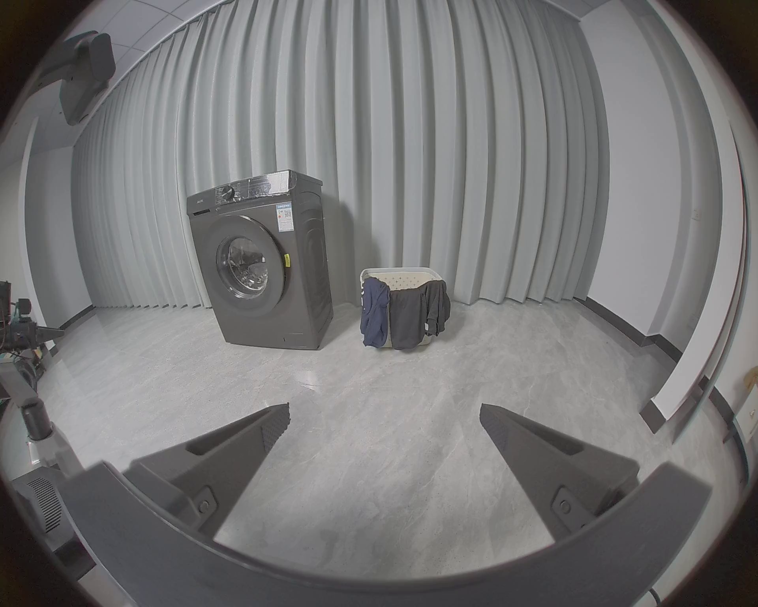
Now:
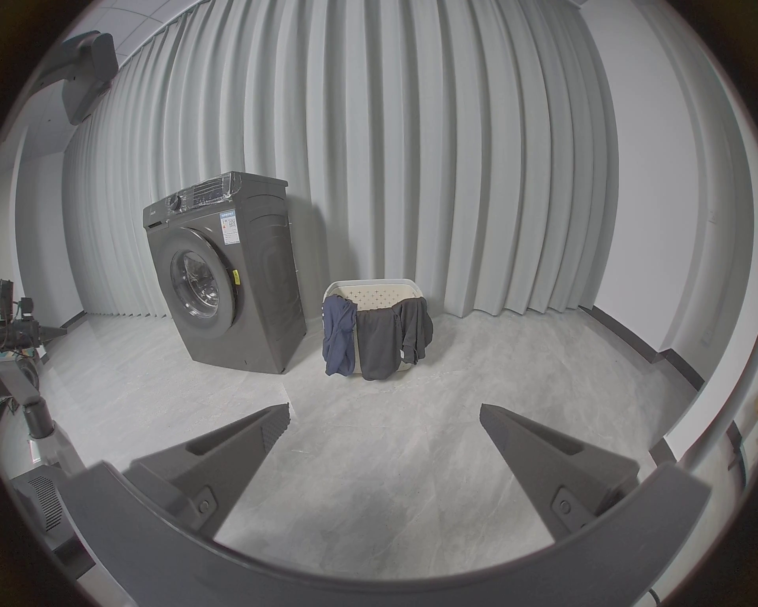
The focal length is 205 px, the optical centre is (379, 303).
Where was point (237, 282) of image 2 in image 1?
[287, 265]
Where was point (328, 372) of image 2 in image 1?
[365, 343]
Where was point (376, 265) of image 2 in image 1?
[396, 257]
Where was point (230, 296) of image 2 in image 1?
[281, 277]
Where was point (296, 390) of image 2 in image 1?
[332, 362]
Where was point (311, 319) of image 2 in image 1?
[337, 306]
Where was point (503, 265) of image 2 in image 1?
[506, 258]
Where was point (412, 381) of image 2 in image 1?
[433, 353]
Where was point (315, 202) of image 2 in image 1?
[343, 200]
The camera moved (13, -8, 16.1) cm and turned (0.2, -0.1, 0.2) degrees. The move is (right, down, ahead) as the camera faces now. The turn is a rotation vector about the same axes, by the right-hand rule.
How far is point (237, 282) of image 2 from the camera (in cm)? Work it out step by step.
Match in image 1: (287, 265)
Lens distortion: too large to triangulate
Depth ≈ 65.8 cm
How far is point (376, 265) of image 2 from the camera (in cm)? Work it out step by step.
Match in image 1: (396, 257)
Lens distortion: small
Without the rotation = (396, 257) rotated by (-0.2, 0.1, -0.2) degrees = (396, 258)
Shift in x = 396 - 376 = 20 px
Pixels from centre = 396 - 379 = 17 px
Depth = (focal length * move right - pixels from centre * move ahead) / shift = (205 * 13 - 17 * 16.1) / 20 = (2665 - 273.7) / 20 = 2391.3 / 20 = 119.6 cm
